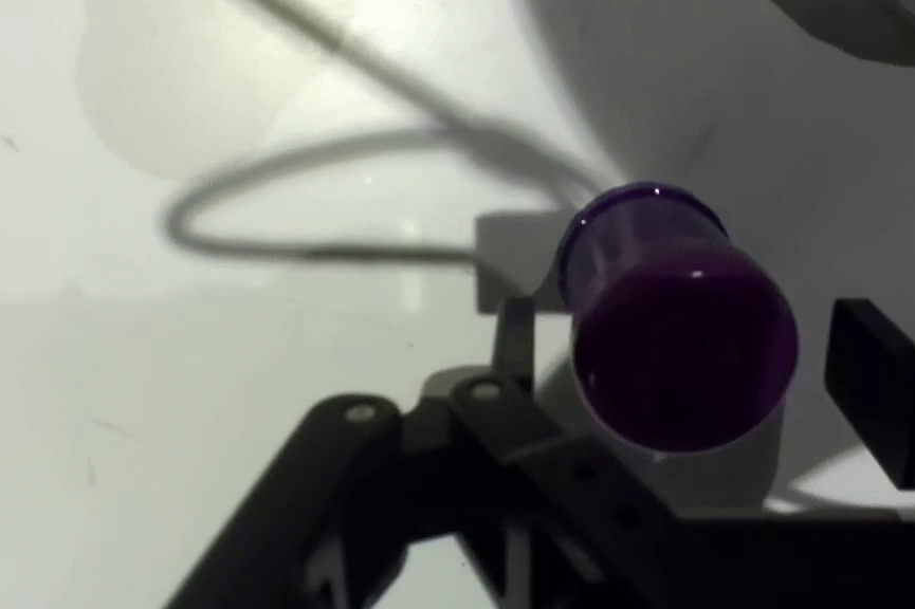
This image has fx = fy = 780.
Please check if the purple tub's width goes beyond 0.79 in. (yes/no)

Yes.

